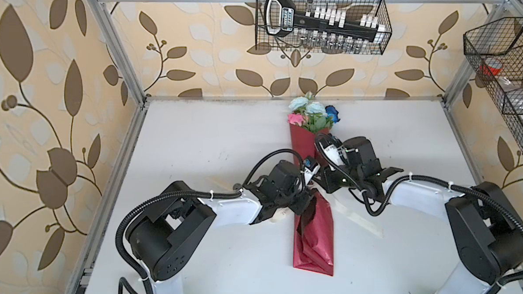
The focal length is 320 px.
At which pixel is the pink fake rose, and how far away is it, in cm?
(295, 119), 109.2 cm
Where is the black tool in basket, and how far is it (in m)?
(282, 19), 0.879 m
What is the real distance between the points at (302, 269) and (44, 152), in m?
0.69
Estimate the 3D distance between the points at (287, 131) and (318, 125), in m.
0.11
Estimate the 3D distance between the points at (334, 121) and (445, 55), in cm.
43.9
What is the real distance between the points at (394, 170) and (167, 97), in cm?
90.3
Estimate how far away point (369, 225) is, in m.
0.92
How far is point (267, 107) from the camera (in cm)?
119.2
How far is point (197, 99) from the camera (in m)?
1.25
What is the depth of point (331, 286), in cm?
82.8
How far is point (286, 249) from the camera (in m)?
0.87
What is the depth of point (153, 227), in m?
0.50
